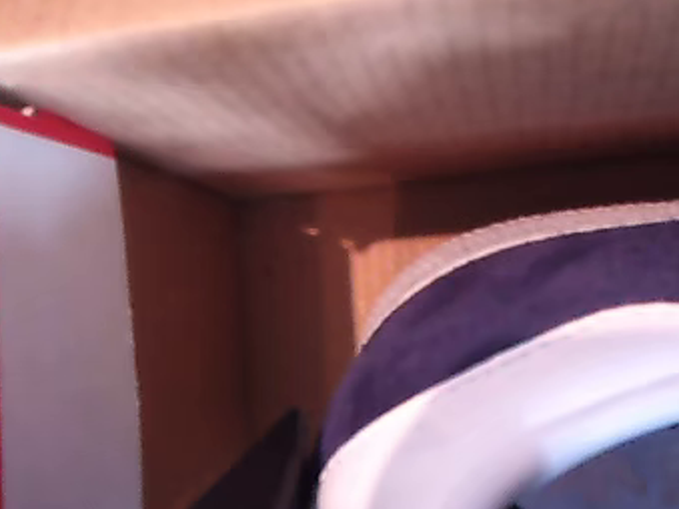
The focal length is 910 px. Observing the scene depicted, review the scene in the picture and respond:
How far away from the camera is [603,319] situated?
88mm

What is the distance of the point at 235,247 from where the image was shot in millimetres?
216

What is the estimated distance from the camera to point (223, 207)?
211 mm

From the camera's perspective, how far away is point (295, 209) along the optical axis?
0.216 metres

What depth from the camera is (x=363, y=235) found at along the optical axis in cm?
21.2

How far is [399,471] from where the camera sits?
0.089m

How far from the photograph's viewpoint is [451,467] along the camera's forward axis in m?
0.087

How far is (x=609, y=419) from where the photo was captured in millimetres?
85

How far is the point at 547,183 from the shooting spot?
20.5 centimetres
